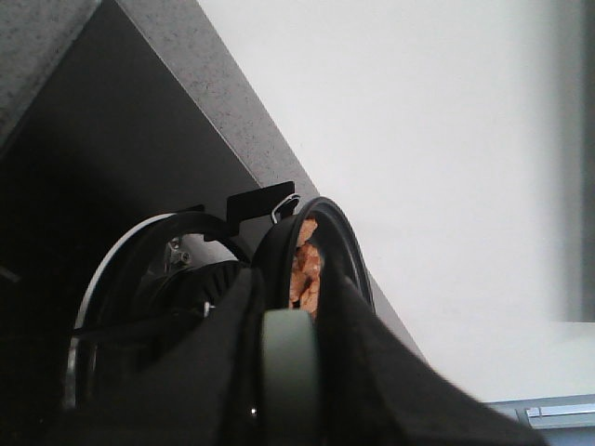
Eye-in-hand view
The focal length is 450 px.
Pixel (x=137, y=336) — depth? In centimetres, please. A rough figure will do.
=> 17
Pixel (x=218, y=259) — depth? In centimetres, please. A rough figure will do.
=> 30
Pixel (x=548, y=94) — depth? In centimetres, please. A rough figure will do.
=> 42
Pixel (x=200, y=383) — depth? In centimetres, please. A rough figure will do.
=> 7
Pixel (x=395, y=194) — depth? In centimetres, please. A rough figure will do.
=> 55
